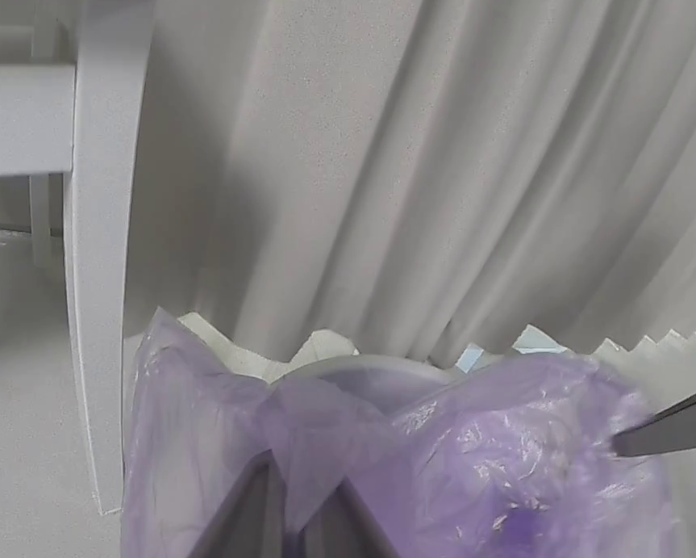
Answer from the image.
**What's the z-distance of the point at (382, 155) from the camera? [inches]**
17.6 in

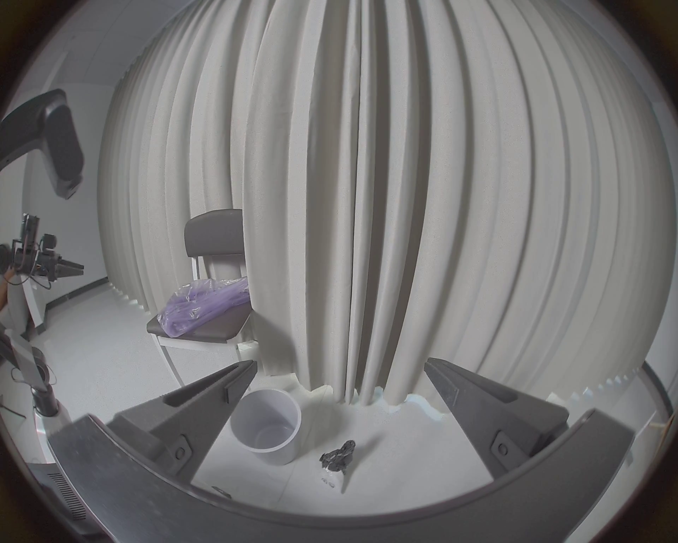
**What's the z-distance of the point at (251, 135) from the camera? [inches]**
19.0 in

